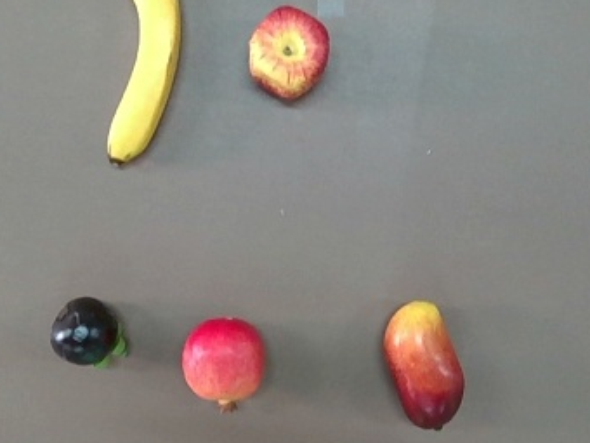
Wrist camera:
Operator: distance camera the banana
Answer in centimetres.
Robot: 58.8
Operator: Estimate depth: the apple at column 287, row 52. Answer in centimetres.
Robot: 58.9
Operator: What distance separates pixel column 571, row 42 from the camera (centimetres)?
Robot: 62.0
